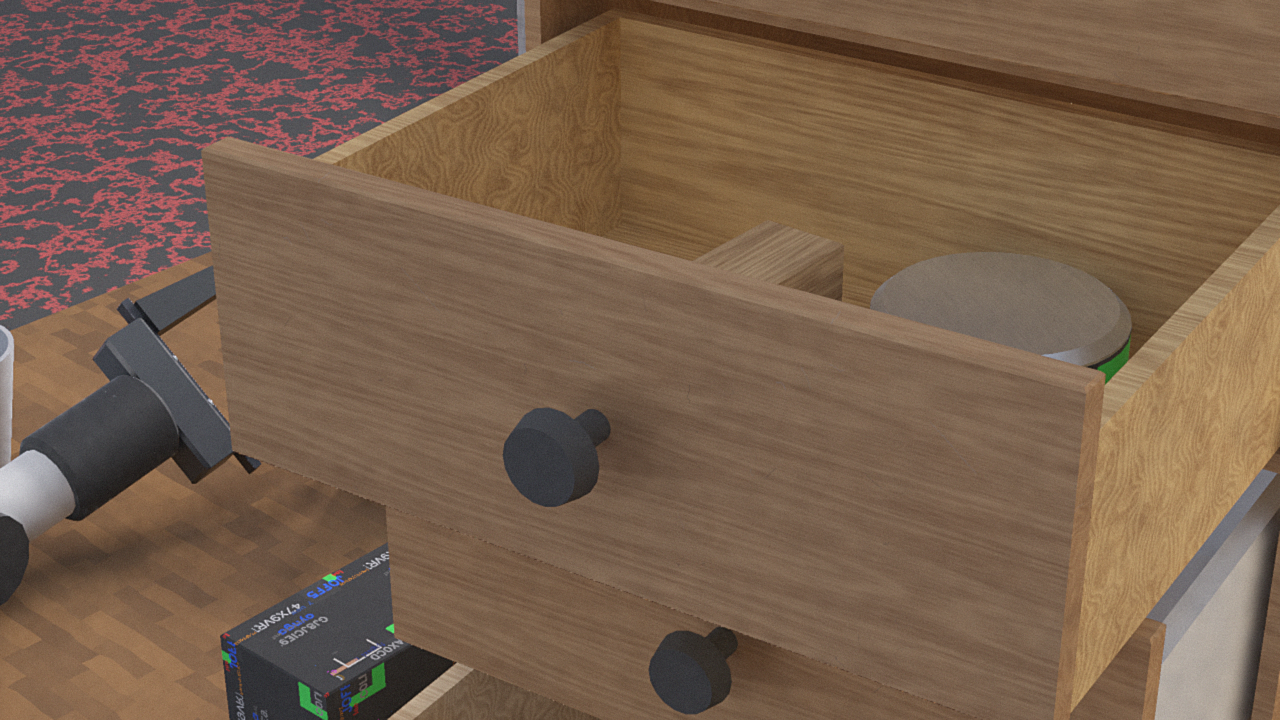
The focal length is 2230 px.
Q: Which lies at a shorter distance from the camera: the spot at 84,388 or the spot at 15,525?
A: spot at 15,525
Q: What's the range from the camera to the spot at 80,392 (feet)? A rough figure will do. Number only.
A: 5
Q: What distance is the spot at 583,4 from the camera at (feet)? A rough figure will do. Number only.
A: 3
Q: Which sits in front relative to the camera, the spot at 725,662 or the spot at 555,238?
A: spot at 555,238
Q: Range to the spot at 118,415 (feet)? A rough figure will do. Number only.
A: 4
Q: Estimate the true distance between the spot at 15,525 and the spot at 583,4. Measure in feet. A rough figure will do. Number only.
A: 2
